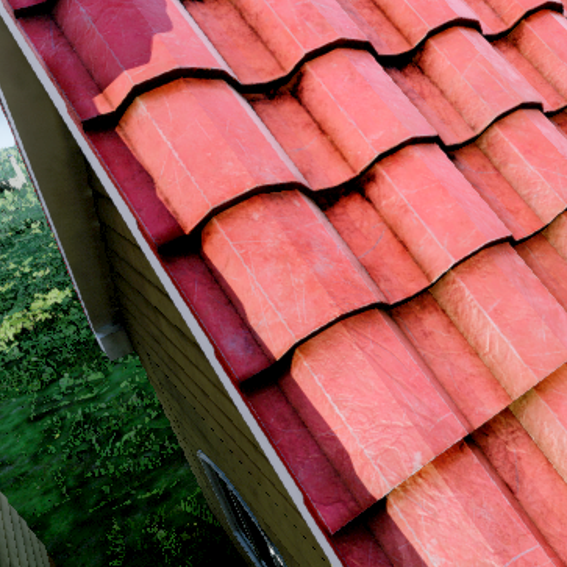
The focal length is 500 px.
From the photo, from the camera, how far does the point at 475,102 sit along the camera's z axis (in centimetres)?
183

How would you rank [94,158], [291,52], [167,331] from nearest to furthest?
1. [94,158]
2. [291,52]
3. [167,331]

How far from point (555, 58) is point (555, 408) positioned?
1544 millimetres

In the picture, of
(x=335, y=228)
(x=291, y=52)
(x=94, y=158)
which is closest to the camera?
(x=335, y=228)

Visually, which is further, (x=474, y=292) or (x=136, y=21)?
(x=136, y=21)

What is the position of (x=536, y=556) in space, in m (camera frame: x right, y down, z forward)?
(0.61, 0.66, 1.05)

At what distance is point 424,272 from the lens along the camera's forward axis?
147cm

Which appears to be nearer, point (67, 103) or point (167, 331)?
point (67, 103)

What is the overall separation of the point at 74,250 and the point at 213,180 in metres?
3.36

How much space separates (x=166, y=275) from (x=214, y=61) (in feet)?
2.14

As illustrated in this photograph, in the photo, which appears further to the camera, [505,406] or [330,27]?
[330,27]

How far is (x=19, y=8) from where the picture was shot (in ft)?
5.51

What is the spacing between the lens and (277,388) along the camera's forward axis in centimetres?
125

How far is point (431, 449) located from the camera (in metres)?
1.11

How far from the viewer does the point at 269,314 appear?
127cm

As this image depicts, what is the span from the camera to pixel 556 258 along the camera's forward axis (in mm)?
1635

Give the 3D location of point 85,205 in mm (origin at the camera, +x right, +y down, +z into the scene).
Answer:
(-1373, -515, 4018)

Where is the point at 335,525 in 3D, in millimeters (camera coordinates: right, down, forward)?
(120, 563, 1086)

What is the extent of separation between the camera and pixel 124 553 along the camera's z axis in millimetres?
7209

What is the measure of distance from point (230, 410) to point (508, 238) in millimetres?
2027

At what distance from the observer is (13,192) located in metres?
36.2

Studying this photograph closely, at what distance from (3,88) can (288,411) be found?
2522mm

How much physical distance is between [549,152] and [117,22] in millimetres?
1419
